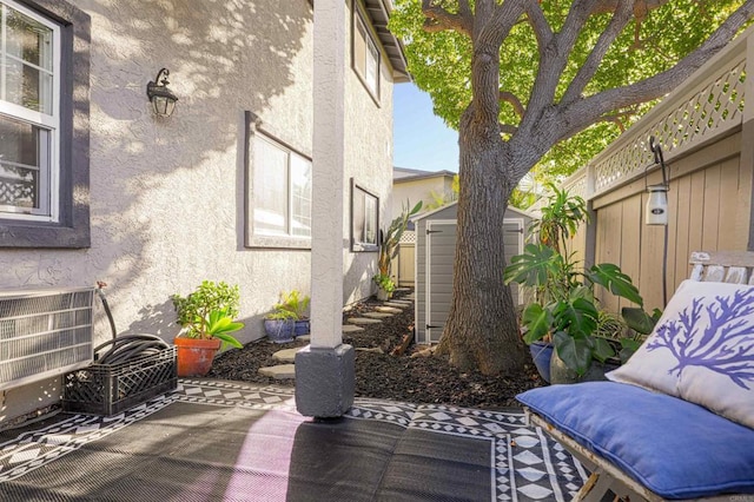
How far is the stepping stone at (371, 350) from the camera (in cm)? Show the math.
Endpoints: (354, 348), (383, 351)
Actual span ~ 30.6 cm
Apparent span = sqrt((383 - 354)**2 + (351 - 348)**2) = 29 px
Focal length ~ 430 px
Distance from the camera = focal length * actual span / apparent span = 430 * 30.6 / 29 = 453.7 cm
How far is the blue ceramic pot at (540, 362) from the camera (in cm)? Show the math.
Endpoints: (549, 343), (545, 382)
Actual span ~ 28.5 cm
Apparent span = sqrt((549 - 545)**2 + (382 - 343)**2) = 39 px
Distance from the camera = focal length * actual span / apparent span = 430 * 28.5 / 39 = 314.2 cm
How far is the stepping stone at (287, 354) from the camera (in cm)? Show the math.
Endpoints: (272, 354), (300, 349)
Actual span ~ 26.7 cm
Apparent span = sqrt((300 - 272)**2 + (354 - 349)**2) = 28 px
Distance from the camera = focal length * actual span / apparent span = 430 * 26.7 / 28 = 410.0 cm
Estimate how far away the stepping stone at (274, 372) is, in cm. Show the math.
Endpoints: (258, 373), (295, 370)
Actual span ~ 29.9 cm
Apparent span = sqrt((295 - 258)**2 + (373 - 370)**2) = 37 px
Distance from the camera = focal length * actual span / apparent span = 430 * 29.9 / 37 = 347.5 cm
